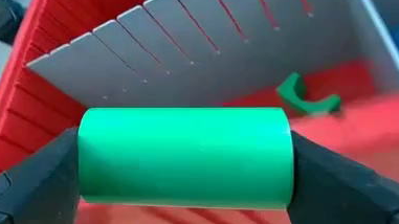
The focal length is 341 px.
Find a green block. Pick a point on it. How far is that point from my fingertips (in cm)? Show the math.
Where the fingertips would meet: pixel (186, 147), depth ≈ 10.9 cm
Green block: pixel (185, 158), depth ≈ 9.2 cm
Forward = object depth − fingertip depth = 9.2 − 10.9 = -1.7 cm
Right of the fingertips ≈ -0.2 cm
Down from the fingertips ≈ 0.0 cm
Total distance = √(forward² + right² + down²) = √((-1.7)² + (-0.2)² + 0.0²) = 1.7 cm
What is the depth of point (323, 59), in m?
0.360
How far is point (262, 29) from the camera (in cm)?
33.3
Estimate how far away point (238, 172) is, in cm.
9.0
